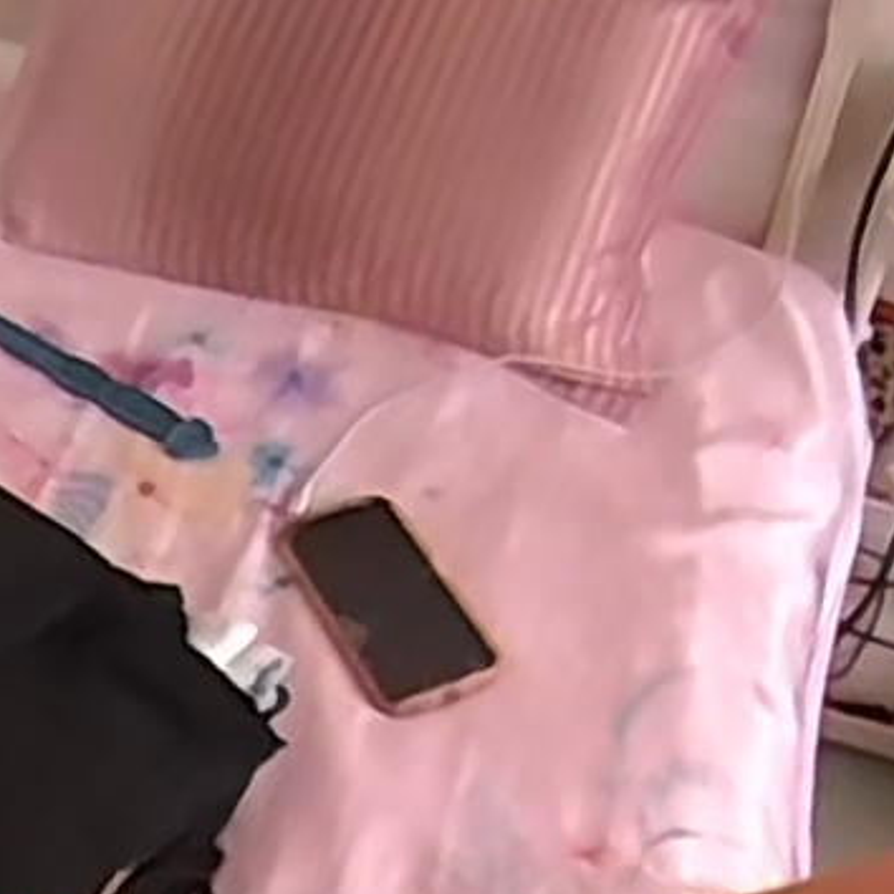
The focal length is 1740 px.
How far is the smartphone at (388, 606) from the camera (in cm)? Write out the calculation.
Opposite edges: (318, 511), (451, 703)
True span across the view ≈ 14.0 cm
Span in the image = sqrt((451 - 318)^2 + (703 - 511)^2) = 234 px
Depth = focal length * true span / span in the image = 1740 * 14.0 / 234 = 104.1 cm
